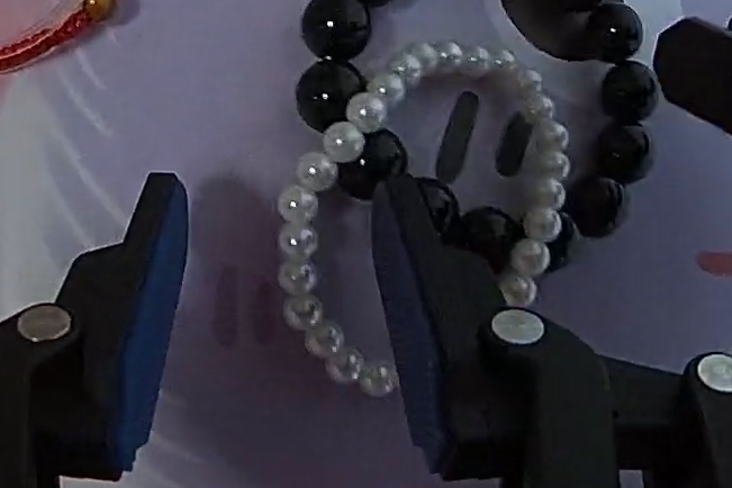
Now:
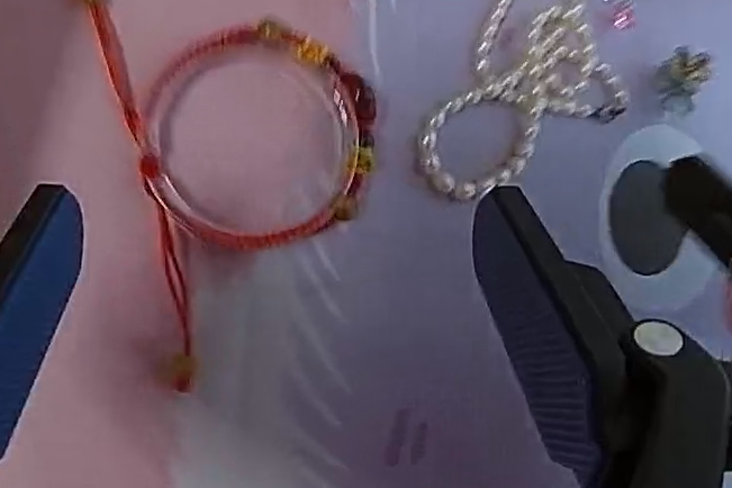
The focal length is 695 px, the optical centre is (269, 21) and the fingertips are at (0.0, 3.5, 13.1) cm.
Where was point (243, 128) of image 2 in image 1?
out of view
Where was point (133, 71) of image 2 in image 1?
out of view
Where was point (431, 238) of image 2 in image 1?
[231, 33]
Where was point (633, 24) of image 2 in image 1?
out of view
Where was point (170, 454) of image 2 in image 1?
out of view
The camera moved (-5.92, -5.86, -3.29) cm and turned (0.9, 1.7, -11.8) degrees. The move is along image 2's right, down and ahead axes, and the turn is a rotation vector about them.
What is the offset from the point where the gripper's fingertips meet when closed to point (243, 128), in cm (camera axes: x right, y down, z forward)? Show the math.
Same point in image 1: out of view, so can't triangulate
Depth by eye: about 18.4 cm
Right of the camera = (x - centre x) * depth / focal length = (243 - 269) * 18.4 / 695 = -0.7 cm
Down from the camera = (y - centre y) * depth / focal length = (128 - 21) * 18.4 / 695 = 2.8 cm
Offset = (right, down, depth) - fingertips = (-0.7, 2.8, 18.4) - (0.0, 3.5, 13.1) = (-0.7, -0.7, 5.3) cm
Between the fingers? no
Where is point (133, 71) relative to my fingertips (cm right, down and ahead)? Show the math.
Same point in image 1: out of view, so can't triangulate
Depth by eye: about 18.2 cm
Right of the camera = (x - centre x) * depth / focal length = (133 - 269) * 18.2 / 695 = -3.6 cm
Down from the camera = (y - centre y) * depth / focal length = (71 - 21) * 18.2 / 695 = 1.3 cm
Offset = (right, down, depth) - fingertips = (-3.6, 1.3, 18.2) - (0.0, 3.5, 13.1) = (-3.6, -2.2, 5.1) cm
Between the fingers? no
